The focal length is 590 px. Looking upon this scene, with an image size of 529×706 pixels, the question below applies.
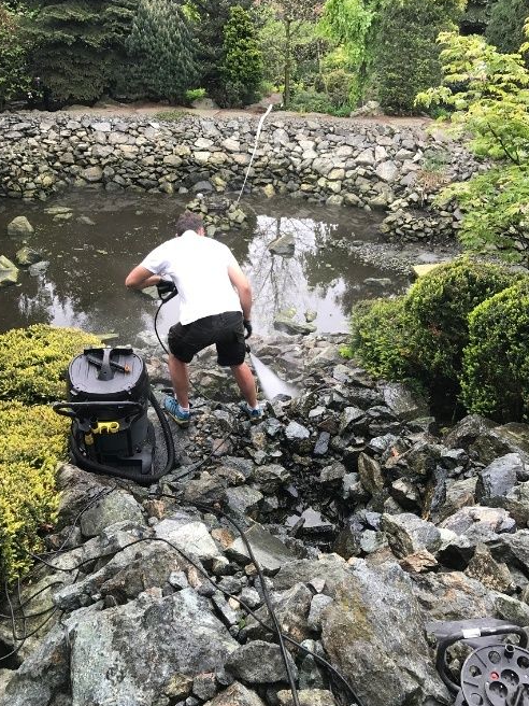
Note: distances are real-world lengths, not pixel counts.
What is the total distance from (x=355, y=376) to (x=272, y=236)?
221 inches

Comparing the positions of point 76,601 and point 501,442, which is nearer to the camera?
point 76,601

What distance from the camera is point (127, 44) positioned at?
12969mm

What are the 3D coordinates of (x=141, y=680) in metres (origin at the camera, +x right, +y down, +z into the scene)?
(-0.43, 1.14, 2.07)

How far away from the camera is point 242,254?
31.9 ft

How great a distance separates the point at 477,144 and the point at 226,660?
5.18 m

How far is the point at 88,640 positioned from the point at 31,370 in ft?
8.06

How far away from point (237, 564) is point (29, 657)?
3.08ft

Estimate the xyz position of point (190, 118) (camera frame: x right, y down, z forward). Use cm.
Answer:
(-159, -504, 1280)

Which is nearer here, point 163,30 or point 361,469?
point 361,469

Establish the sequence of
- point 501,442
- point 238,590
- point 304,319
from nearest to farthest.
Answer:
point 238,590, point 501,442, point 304,319

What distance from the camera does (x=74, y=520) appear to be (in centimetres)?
327

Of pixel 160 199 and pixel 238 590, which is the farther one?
pixel 160 199

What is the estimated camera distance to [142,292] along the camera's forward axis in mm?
8167

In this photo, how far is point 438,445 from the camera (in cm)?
409

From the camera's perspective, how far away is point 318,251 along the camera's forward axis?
32.5 feet

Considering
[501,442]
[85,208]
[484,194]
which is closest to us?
[501,442]

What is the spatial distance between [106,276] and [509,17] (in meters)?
11.0

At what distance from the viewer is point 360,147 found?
12.0 m

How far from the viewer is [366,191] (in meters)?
11.5

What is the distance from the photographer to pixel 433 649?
2179 mm

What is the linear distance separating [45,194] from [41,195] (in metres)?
0.10

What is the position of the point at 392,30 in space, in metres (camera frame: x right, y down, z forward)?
(2.73, -6.85, 12.58)
